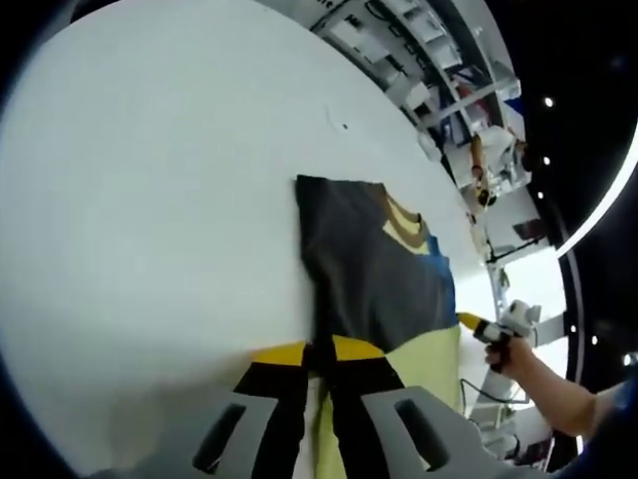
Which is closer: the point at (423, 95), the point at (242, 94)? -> point at (242, 94)
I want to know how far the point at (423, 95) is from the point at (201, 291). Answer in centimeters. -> 250.6
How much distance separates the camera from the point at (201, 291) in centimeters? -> 9.4
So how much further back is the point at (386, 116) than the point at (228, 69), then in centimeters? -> 36.6
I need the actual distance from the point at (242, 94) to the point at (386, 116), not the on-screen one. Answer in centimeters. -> 49.6
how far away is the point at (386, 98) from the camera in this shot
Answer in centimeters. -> 73.0
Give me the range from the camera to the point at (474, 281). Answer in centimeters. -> 64.4
